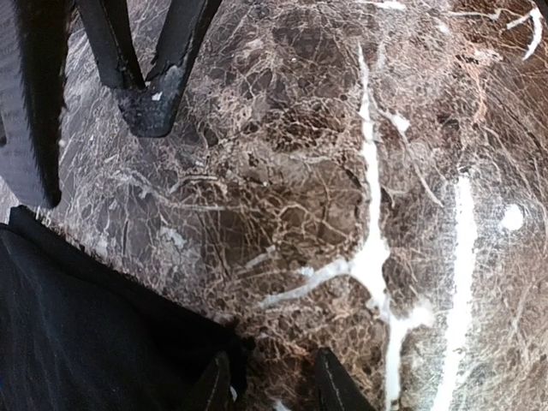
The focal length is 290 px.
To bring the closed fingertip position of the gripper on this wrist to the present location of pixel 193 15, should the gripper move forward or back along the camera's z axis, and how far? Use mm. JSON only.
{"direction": "back", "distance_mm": 29}

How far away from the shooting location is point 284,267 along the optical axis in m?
0.109

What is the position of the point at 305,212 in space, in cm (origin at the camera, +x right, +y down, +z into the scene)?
(1.5, 0.2, 11.1)

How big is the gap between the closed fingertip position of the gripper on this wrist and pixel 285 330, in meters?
0.014

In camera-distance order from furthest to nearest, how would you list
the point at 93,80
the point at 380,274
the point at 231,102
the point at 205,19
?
the point at 93,80
the point at 231,102
the point at 380,274
the point at 205,19

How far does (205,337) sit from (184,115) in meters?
0.108

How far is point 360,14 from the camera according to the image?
12.7 centimetres

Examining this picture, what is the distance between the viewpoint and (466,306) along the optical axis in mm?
83

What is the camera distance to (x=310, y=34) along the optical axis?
133 millimetres

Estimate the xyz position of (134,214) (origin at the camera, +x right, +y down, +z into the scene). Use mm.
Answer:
(-66, 4, 138)

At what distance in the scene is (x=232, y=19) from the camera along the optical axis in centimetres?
15.4

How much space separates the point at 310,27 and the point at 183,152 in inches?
3.66

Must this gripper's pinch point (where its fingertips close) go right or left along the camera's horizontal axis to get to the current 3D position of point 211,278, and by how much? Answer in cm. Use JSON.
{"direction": "left", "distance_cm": 2.5}

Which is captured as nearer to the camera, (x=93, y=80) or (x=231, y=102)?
(x=231, y=102)

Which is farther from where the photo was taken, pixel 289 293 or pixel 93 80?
pixel 93 80

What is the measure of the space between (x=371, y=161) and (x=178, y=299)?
98 mm

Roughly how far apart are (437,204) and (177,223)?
0.355 feet

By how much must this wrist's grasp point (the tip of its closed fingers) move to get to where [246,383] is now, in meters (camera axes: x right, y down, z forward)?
(-0.011, 0.015, 0.009)

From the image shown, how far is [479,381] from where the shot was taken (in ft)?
0.242

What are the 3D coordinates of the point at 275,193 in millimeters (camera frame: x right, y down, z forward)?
(3, -5, 117)

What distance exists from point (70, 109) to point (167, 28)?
7.21 inches

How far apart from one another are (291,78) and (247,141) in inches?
1.48

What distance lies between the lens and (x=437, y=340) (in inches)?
3.31

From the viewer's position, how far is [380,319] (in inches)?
3.65

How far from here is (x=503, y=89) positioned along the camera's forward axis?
9.4cm

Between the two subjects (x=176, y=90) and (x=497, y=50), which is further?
(x=497, y=50)

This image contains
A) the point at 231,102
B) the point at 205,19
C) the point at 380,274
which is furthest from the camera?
the point at 231,102
